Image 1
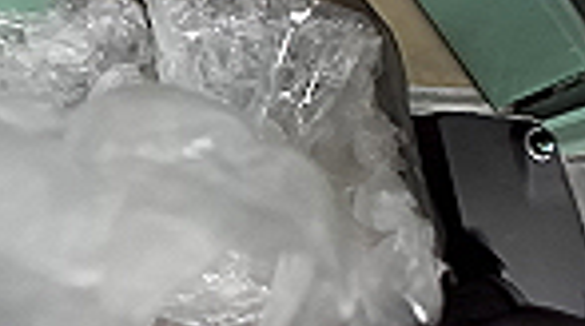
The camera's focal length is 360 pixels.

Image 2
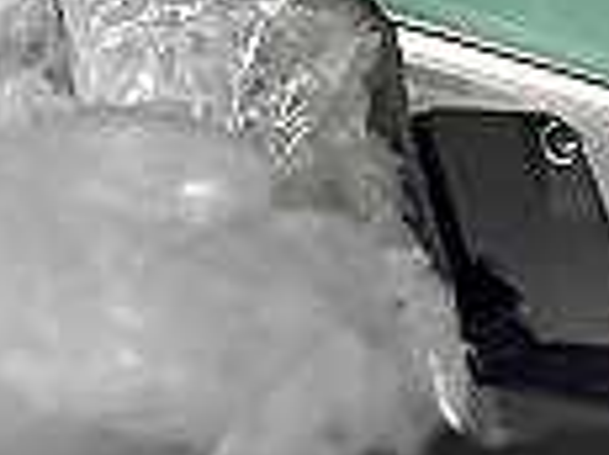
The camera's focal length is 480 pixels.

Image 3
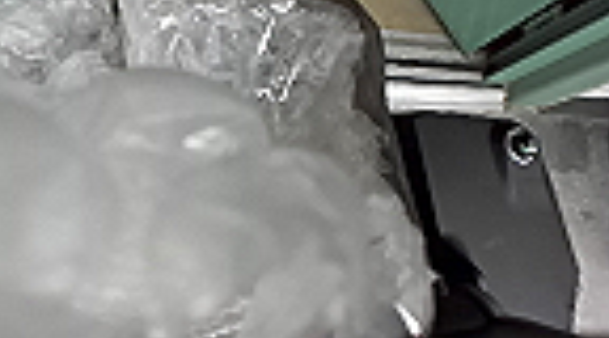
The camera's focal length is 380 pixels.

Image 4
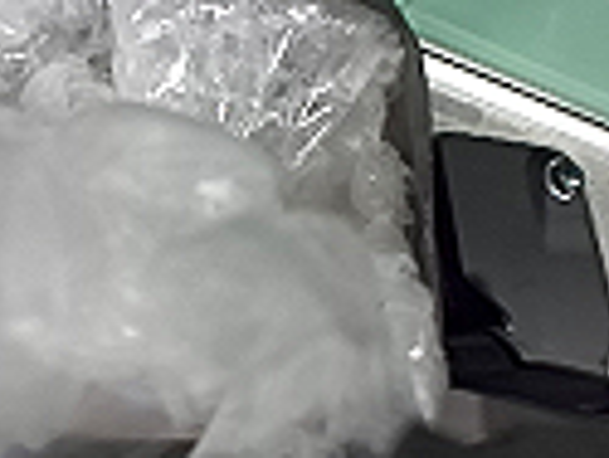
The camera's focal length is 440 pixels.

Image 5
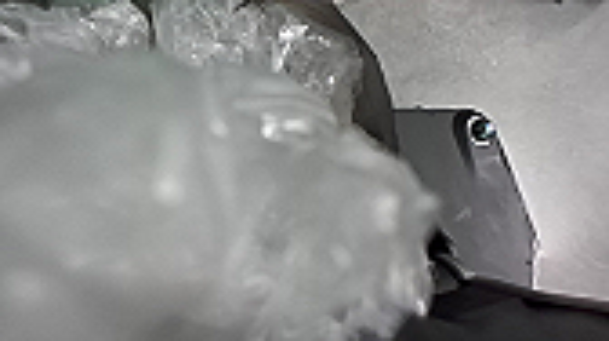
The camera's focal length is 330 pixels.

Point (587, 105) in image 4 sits 102.2cm from the camera.
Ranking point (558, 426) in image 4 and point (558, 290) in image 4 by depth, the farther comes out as point (558, 290) in image 4.
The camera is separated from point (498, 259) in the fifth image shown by 55.2cm.
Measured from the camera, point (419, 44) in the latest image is 100.7cm away.
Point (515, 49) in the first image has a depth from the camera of 85.8cm.
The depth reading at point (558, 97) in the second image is 103.2cm.
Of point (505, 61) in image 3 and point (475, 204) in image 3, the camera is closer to point (475, 204) in image 3.
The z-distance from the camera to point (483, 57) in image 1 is 92.5cm.
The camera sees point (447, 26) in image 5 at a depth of 106.6cm.
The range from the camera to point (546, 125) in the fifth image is 109.3cm.
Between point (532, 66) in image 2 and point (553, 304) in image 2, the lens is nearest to point (553, 304) in image 2.
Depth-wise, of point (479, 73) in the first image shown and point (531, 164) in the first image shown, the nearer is point (531, 164) in the first image shown.
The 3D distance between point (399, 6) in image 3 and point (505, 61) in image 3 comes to 29.4cm.
